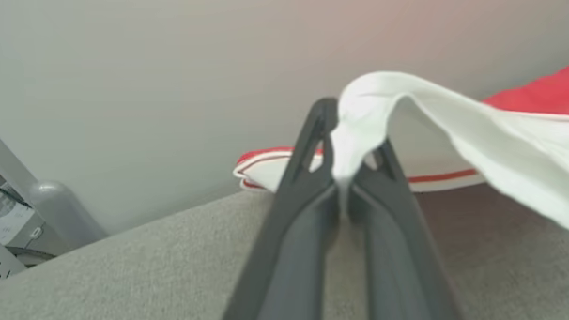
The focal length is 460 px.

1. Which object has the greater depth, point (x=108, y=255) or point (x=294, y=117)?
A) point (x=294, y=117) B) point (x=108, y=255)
A)
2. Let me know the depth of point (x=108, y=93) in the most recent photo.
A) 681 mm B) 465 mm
B)
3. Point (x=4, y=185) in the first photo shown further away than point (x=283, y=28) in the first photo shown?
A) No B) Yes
B)
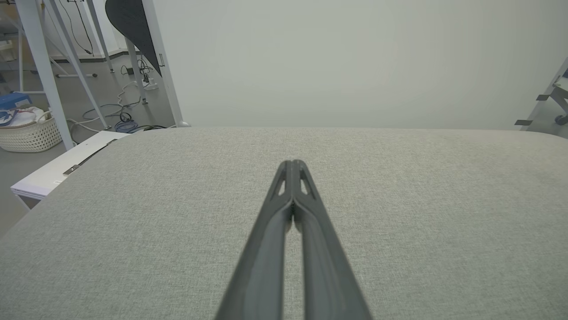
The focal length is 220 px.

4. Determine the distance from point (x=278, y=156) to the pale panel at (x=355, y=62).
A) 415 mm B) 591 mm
A)
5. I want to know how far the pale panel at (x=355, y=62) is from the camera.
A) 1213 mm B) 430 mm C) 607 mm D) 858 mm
C)
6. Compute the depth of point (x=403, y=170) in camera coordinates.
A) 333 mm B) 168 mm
A)
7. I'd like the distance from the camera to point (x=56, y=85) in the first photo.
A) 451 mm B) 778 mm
A)
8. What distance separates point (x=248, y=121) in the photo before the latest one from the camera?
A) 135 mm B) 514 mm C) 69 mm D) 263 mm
B)
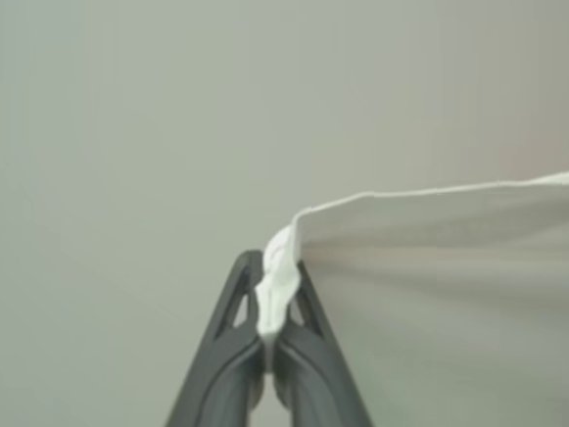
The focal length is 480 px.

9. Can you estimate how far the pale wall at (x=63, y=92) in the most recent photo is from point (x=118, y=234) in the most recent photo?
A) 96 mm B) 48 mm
A)
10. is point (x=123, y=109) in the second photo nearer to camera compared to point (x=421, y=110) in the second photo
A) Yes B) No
B)
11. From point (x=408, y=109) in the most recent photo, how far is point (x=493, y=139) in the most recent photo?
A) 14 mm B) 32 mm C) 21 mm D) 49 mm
D)
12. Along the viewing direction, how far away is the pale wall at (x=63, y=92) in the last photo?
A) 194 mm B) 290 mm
B)
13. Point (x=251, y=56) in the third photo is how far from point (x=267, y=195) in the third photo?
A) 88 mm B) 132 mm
A)
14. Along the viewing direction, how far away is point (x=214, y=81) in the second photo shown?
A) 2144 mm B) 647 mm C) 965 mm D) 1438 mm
B)
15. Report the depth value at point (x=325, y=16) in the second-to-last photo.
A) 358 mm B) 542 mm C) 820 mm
B)
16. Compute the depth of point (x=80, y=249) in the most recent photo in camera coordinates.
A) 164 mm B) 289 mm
B)
